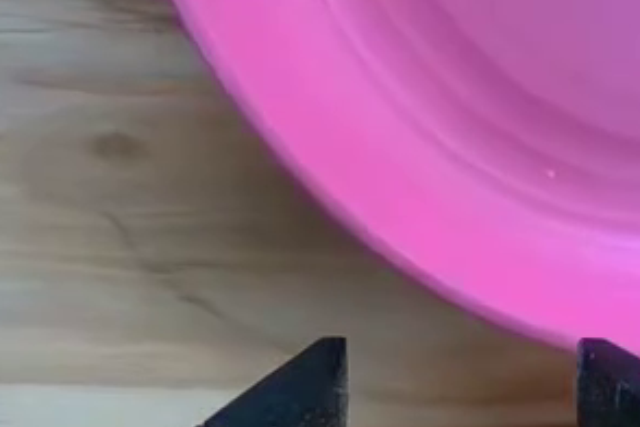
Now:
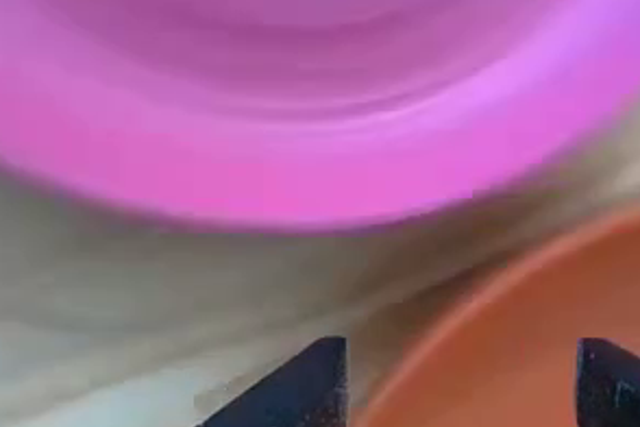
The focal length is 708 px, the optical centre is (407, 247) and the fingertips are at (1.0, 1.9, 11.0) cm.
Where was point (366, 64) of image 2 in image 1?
[610, 179]
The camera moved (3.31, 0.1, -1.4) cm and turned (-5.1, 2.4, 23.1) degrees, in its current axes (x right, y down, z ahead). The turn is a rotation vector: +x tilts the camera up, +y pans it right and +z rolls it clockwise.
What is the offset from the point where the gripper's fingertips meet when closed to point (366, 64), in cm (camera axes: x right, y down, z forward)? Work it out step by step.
Same point in image 1: (610, 179)
Lens distortion: small
Corrected for the turn = (610, 179) rotated by (5.1, -2.4, -23.1) degrees = (527, 48)
Parallax in x = 527 - 366 = 161 px
Pixels from centre = 527 - 407 = 120 px
Depth = (focal length × move right - pixels from centre × move ahead) / parallax = (708 × 3.31 - 120 × (-1.4)) / 161 = (2343.48 - (-168)) / 161 = 2511.48 / 161 = 15.6 cm
Right of the camera = (x - centre x) × depth / focal length = (366 - 407) × 15.6 / 708 = -0.9 cm
Down from the camera = (y - centre y) × depth / focal length = (64 - 247) × 15.6 / 708 = -4.0 cm
Offset = (right, down, depth) - fingertips = (-0.9, -4.0, 15.6) - (1.0, 1.9, 11.0) = (-1.9, -5.9, 4.6) cm
Between the fingers? no
